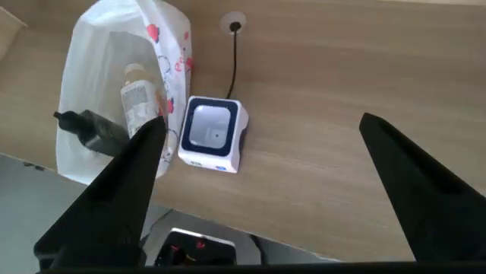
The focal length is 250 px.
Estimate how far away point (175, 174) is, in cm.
44.7
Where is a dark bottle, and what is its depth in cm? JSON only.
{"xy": [103, 137], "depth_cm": 40.1}
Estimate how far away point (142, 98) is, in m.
0.441
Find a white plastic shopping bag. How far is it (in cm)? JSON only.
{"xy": [129, 31], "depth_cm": 48.8}
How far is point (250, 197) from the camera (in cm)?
41.0
